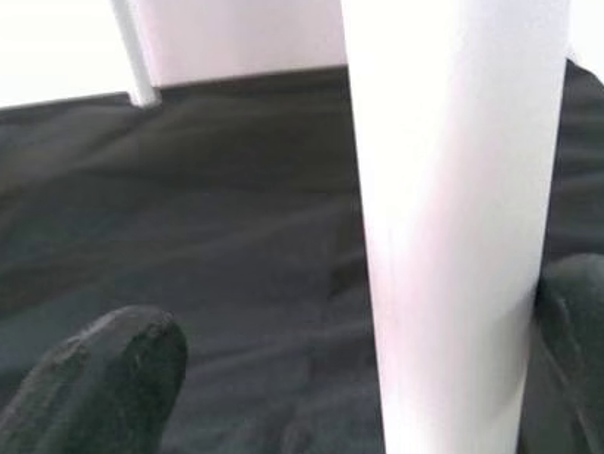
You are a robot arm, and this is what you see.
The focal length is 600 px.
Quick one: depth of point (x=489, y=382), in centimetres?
I'd say 9.9 centimetres.
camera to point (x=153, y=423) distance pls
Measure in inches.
That's 3.4 inches.
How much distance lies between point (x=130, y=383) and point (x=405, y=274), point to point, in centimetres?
Looks like 4.3 centimetres.
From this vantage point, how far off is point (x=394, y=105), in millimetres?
About 84 millimetres from the camera.
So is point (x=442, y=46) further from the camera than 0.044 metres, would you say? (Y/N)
Y
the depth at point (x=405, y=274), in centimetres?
The depth is 9.2 centimetres.
